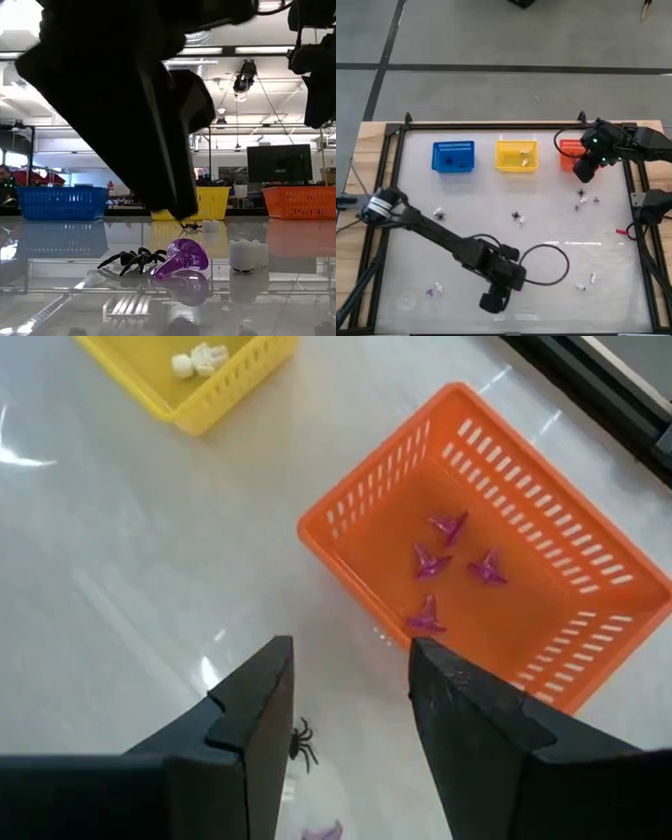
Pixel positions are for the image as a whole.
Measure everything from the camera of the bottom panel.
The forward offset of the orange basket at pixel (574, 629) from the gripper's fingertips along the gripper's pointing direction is 5.1 inches.
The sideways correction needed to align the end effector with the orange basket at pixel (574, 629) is 5.1 inches to the right.
